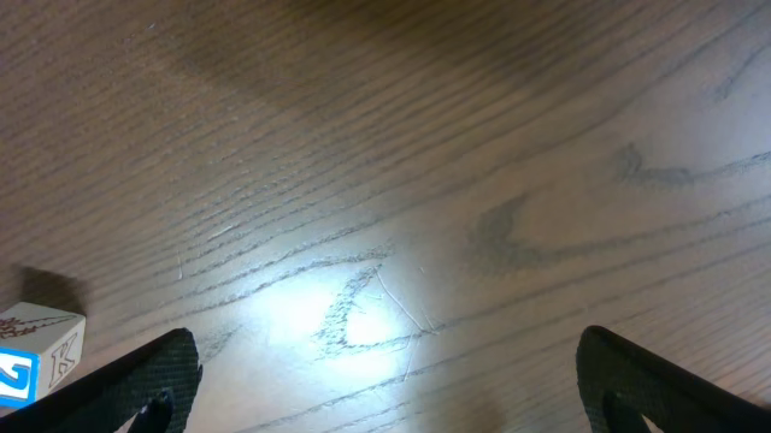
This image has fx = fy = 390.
1. Relative to the hand, does the block @ (41, 330) fall on the left or right?
Left
2. How far in front of the tool tip does the block @ (41, 330) sit along the gripper's pointing direction, ignoring sideways offset?
Roughly 61 mm
